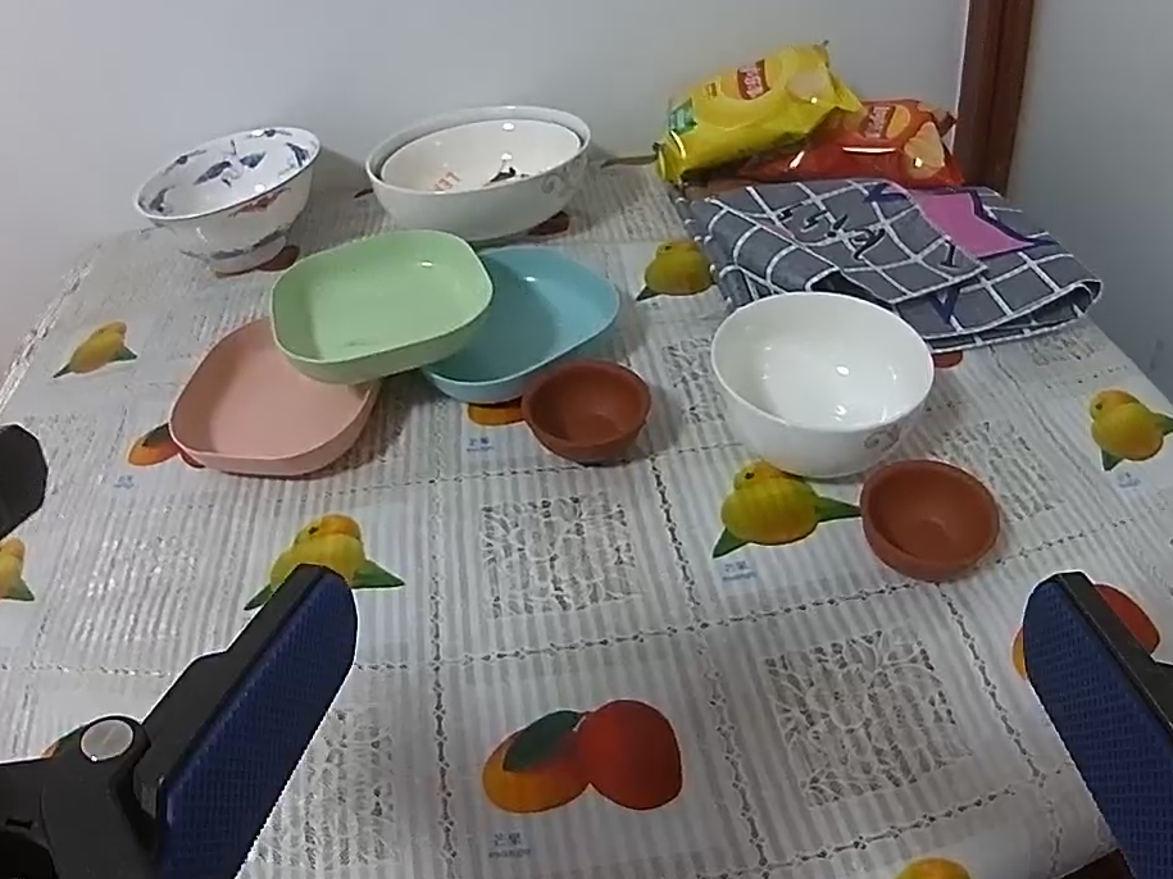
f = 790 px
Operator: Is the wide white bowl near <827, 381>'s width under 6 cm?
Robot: no
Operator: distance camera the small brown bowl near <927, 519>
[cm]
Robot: about 39.2 cm
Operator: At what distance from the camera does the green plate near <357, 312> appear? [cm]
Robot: about 49.7 cm
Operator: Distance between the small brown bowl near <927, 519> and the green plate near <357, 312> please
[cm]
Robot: about 37.9 cm
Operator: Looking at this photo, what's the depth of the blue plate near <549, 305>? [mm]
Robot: about 546 mm
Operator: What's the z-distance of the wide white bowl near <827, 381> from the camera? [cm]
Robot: about 46.3 cm
